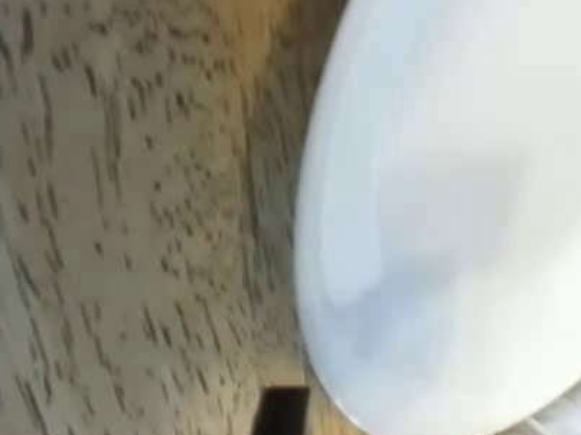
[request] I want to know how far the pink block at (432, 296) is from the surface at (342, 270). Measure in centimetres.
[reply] I don't see a pink block.
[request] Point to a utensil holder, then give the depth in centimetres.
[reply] I can't find the utensil holder in this picture.
